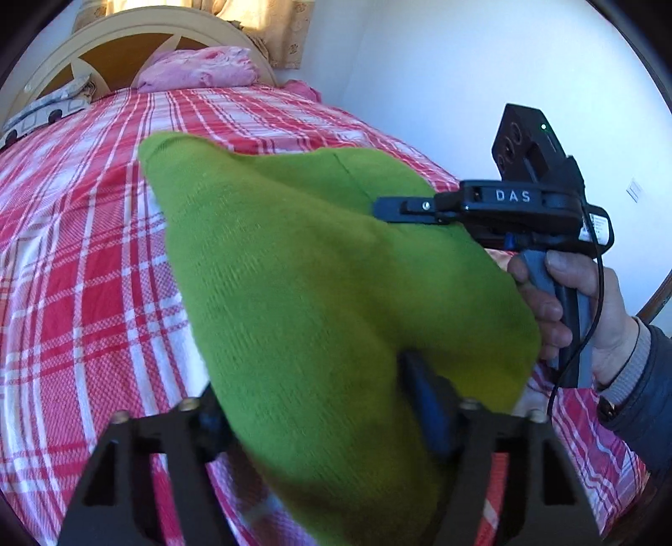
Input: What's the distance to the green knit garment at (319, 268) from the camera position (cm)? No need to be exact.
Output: 11 centimeters.
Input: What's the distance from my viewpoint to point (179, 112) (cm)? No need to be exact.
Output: 43 centimeters.
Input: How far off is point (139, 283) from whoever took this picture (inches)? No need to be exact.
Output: 5 inches.
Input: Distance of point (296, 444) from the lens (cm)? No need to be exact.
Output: 7 centimeters.
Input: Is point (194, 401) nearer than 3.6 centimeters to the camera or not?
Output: No.
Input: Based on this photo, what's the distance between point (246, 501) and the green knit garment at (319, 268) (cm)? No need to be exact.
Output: 11 centimeters.
